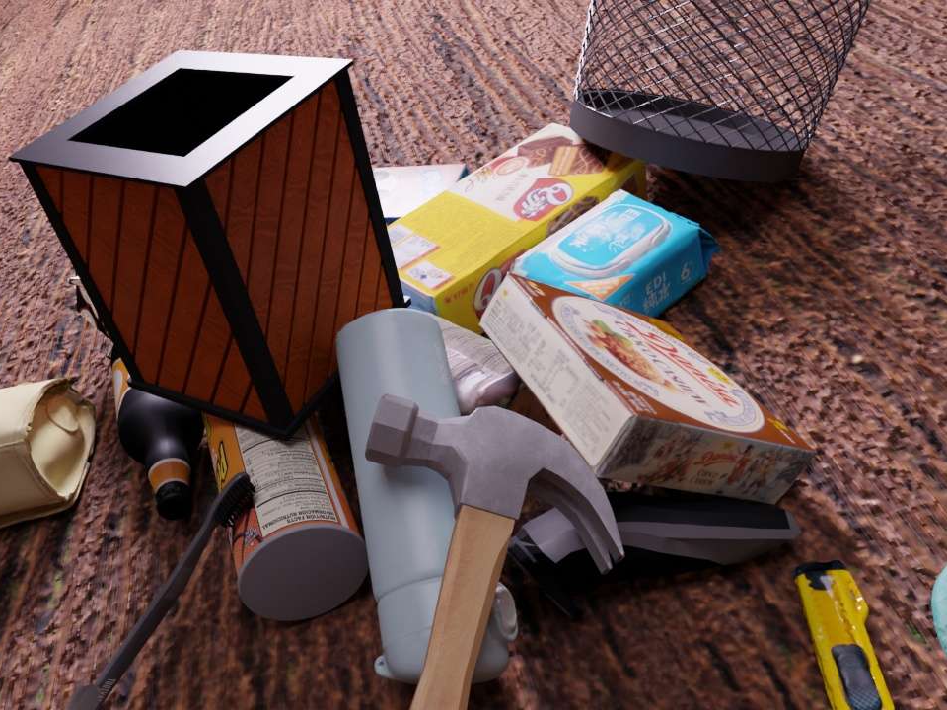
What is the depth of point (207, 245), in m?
0.486
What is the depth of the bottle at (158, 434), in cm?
64.8
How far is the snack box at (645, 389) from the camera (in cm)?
52.4
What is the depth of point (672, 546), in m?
0.459
